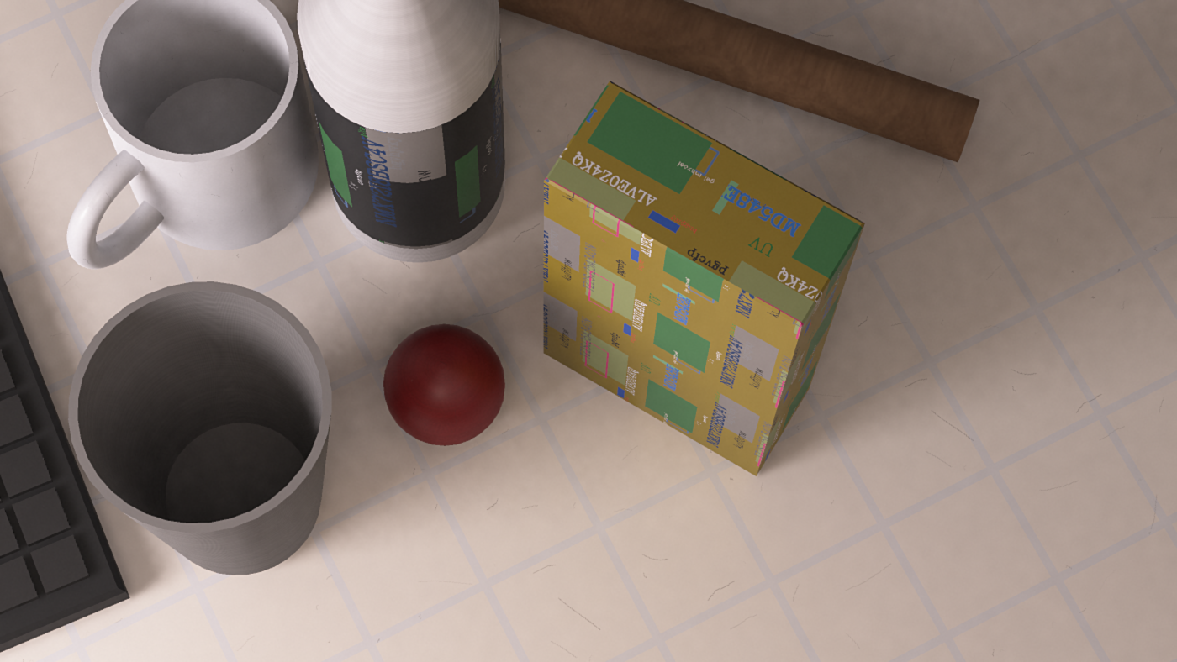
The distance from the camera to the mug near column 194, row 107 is 96 cm.
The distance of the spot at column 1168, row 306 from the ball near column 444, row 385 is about 28 cm.
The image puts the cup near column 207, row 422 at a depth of 92 cm.
